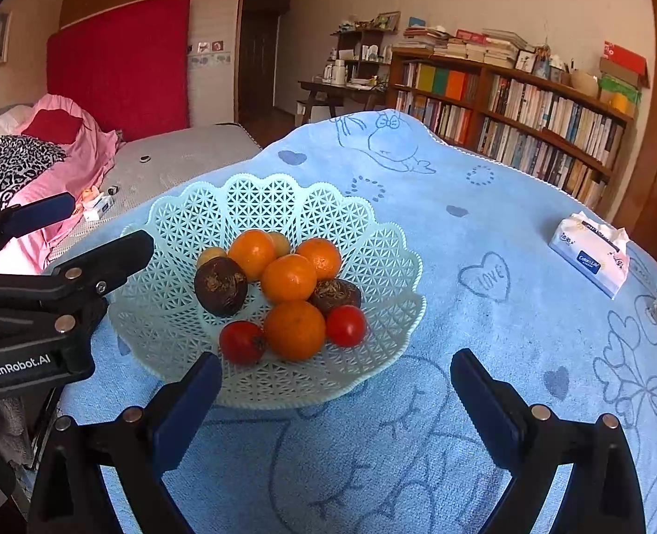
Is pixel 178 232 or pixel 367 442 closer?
pixel 367 442

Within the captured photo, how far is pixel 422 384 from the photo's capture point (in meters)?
0.17

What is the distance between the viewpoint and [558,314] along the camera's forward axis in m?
0.22

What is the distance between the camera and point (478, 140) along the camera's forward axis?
132.6 centimetres

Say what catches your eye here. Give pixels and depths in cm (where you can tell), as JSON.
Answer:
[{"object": "pale green lattice basket", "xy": [255, 196], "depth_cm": 26.0}, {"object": "blue cloth", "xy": [432, 243], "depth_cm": 29.4}, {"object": "tissue pack", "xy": [590, 254]}]

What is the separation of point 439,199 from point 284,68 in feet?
16.94

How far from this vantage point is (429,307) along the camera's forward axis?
0.23 metres

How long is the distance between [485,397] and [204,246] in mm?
232

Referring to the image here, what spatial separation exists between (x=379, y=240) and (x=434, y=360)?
0.11 meters

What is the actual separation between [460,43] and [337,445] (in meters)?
1.80

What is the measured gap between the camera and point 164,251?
0.20 metres

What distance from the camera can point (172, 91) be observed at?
2312 millimetres

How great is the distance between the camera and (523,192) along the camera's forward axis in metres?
0.41

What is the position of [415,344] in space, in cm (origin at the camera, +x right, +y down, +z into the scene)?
(6.4, 5.7, 19.8)

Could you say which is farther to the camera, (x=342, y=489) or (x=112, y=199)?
(x=112, y=199)

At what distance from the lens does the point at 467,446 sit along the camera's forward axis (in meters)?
0.14

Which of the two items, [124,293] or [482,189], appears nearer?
[124,293]

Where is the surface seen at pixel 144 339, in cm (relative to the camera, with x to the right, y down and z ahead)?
(-10.3, 4.0, 13.3)
